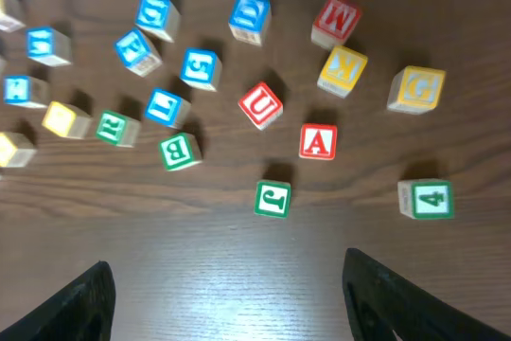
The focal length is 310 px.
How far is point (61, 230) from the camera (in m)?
0.363
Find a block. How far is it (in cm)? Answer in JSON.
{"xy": [416, 86], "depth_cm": 25.1}
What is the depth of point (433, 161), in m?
0.276
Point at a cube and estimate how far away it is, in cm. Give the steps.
Position in the image: (273, 192)
Endpoints: (270, 216), (275, 181)
Span in the image = √((275 − 270)² + (216 − 181)²) = 35 px
Real span ≈ 3.2 cm
Depth = focal length × real span / span in the image = 310 × 3.2 / 35 = 28.3 cm
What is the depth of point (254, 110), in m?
0.280
